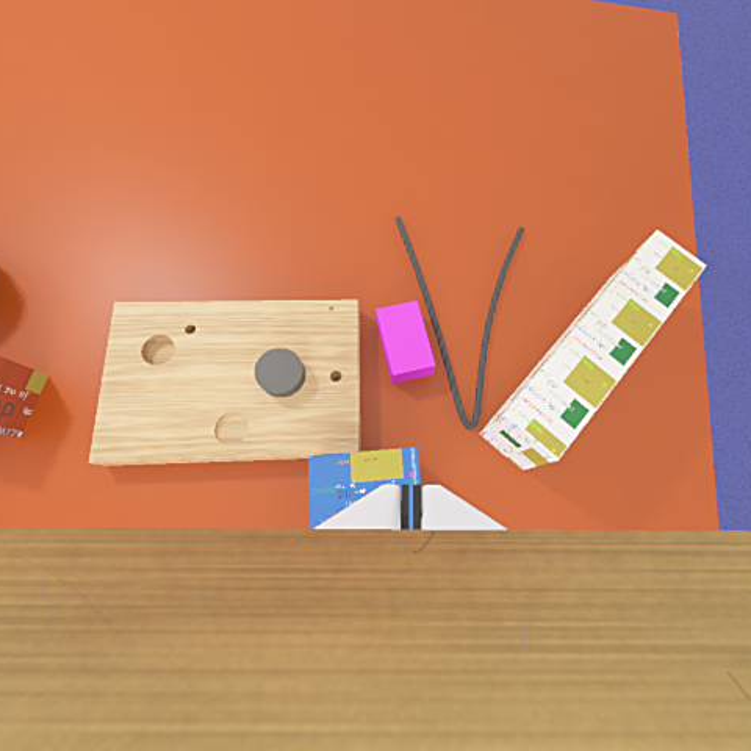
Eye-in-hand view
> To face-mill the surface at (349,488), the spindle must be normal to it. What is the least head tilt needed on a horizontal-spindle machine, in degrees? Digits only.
90
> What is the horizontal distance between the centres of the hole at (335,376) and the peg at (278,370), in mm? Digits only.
43
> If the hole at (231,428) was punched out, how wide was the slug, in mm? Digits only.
26
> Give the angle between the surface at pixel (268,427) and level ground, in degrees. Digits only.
0
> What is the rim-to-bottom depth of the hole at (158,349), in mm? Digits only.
10
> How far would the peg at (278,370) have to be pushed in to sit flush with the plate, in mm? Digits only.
14
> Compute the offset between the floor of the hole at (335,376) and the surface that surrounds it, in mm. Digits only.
16
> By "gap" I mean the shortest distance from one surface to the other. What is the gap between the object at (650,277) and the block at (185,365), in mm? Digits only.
101
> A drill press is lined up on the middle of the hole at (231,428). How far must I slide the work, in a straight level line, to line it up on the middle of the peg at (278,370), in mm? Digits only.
56
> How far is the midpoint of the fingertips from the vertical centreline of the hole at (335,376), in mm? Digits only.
112
